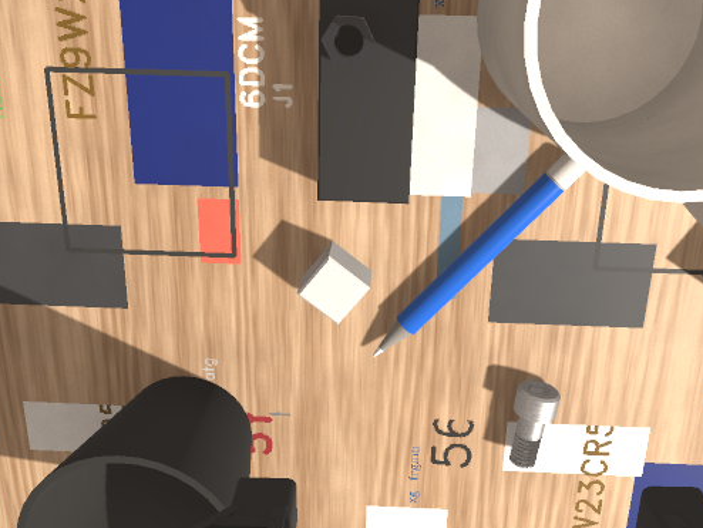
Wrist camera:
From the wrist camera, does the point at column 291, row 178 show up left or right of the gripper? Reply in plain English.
I'd say left.
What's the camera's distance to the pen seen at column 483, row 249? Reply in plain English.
The camera is 303 mm from the pen seen at column 483, row 249.
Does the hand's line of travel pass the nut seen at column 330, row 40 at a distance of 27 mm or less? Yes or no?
No
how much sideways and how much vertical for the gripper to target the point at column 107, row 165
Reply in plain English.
Translate 124 mm left and 3 mm up.
